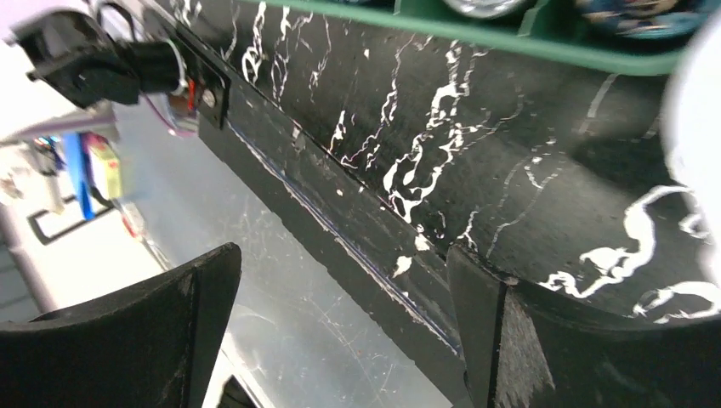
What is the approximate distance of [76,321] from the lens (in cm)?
6.9

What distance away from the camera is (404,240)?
0.315m

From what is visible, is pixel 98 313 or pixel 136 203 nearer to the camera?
pixel 98 313

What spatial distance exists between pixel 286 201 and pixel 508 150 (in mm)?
251

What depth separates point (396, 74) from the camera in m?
0.267

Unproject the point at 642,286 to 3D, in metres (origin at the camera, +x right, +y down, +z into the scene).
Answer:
(0.159, 0.044, 0.206)

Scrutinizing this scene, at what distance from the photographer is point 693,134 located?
0.310ft

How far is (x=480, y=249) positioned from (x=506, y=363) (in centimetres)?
18.3

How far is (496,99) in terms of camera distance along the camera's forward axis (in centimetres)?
22.7

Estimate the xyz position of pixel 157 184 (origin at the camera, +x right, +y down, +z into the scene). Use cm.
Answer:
(-37.3, -4.2, 67.2)

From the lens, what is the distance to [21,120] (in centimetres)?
36.6

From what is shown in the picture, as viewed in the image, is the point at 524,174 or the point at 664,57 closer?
the point at 664,57

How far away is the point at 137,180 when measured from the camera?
743 millimetres

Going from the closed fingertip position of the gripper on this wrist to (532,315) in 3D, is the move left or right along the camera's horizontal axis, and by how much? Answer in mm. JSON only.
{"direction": "right", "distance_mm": 44}

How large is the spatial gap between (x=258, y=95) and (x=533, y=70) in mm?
278

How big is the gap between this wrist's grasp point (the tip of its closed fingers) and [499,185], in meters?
0.140

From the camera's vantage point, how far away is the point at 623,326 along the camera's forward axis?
0.200 ft

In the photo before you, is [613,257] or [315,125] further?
[315,125]

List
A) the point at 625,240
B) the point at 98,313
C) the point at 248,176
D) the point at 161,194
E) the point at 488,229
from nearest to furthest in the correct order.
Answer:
the point at 98,313
the point at 625,240
the point at 488,229
the point at 248,176
the point at 161,194

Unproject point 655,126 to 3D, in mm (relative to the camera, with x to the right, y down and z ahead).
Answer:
(145, -40, 180)

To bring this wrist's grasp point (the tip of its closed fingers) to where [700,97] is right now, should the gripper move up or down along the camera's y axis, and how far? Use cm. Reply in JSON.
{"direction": "up", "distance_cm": 4.5}

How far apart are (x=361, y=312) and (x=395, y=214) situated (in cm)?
12.8

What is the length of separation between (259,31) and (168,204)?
433 millimetres

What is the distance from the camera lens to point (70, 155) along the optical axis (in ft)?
2.570

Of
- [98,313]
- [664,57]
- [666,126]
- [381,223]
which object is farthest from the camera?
[381,223]

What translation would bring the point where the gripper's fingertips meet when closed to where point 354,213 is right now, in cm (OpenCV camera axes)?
(0.1, -1.2, 19.7)

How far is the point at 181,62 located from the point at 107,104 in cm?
38.1
